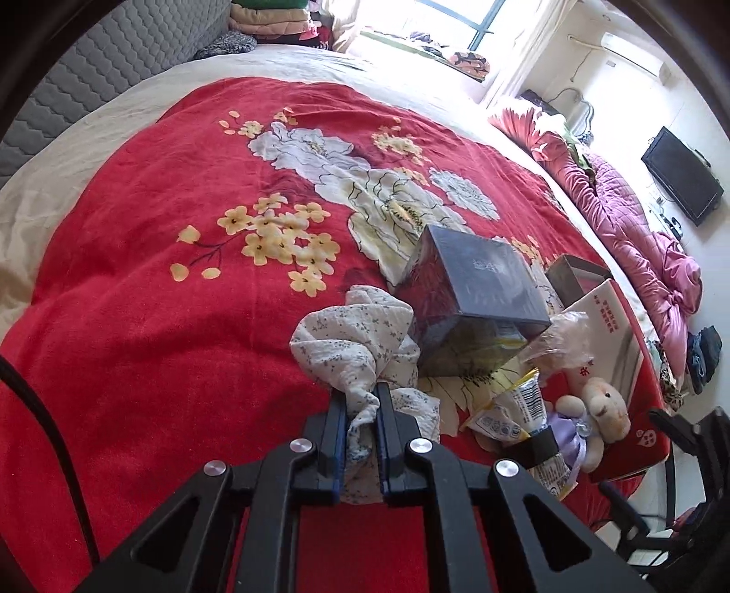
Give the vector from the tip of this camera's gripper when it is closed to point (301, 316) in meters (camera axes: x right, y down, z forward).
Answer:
(-0.035, -0.036, 0.030)

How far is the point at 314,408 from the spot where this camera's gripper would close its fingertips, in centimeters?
2.8

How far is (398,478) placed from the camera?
0.222 feet

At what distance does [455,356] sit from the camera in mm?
161

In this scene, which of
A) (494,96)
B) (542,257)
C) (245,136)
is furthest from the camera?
(494,96)

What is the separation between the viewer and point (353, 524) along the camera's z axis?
4.39 inches

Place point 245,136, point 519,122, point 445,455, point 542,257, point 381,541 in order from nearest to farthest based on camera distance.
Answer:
point 445,455 → point 381,541 → point 245,136 → point 542,257 → point 519,122

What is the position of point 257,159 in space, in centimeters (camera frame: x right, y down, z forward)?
(-10.7, -16.2, 23.6)

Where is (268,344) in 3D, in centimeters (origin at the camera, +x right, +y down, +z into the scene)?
(-5.0, 1.3, 14.4)

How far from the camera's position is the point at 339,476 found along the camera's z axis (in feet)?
0.228

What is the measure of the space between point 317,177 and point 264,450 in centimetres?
24.5

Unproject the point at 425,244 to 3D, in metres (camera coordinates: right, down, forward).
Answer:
(0.039, -0.046, 0.167)

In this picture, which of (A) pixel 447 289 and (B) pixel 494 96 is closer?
(A) pixel 447 289

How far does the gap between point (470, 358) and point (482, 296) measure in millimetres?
45

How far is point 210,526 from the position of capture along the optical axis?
0.043m

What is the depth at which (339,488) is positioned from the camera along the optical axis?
66 millimetres

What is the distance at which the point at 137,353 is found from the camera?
107 mm

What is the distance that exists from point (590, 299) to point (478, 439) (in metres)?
0.165

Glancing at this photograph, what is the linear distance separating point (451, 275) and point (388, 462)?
0.104 meters

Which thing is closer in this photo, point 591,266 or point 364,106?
point 591,266

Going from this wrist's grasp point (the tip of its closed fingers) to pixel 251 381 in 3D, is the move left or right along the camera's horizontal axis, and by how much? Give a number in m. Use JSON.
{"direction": "left", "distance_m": 0.055}

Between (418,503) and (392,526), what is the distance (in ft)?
0.252

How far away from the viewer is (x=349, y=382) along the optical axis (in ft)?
0.347

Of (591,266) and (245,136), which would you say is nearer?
(245,136)

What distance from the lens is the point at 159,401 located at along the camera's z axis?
10.4cm

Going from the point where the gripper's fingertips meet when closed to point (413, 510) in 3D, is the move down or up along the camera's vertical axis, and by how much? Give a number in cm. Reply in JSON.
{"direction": "down", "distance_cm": 7.0}

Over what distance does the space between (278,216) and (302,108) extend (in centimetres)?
27.6
